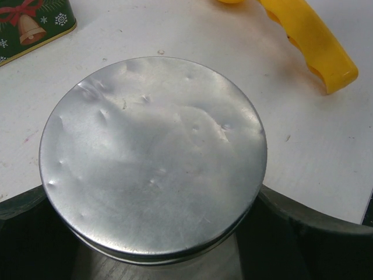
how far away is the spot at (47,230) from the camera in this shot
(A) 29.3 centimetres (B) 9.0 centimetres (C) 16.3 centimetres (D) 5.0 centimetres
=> B
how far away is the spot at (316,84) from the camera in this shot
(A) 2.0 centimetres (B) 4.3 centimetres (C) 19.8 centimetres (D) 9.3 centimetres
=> C
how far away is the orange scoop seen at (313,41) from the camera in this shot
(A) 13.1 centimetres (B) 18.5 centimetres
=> B
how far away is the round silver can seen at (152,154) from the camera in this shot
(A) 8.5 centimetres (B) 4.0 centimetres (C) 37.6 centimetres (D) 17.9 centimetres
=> A
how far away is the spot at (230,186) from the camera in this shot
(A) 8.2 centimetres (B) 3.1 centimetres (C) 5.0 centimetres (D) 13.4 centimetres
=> A
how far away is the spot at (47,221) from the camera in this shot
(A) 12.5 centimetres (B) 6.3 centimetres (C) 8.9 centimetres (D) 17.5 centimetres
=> C
